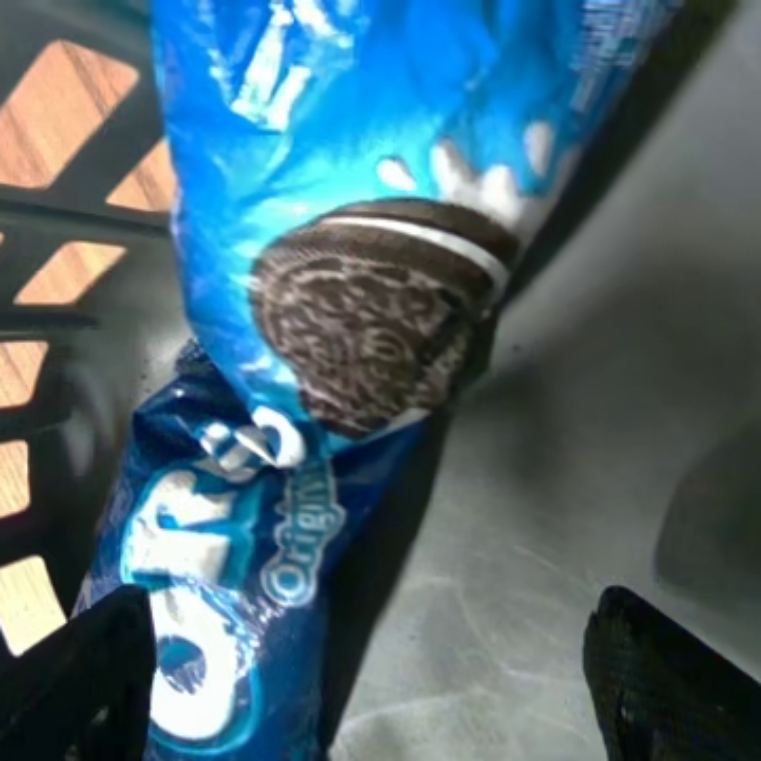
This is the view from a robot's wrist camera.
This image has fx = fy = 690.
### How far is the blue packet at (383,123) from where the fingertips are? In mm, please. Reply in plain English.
Close to 65 mm.

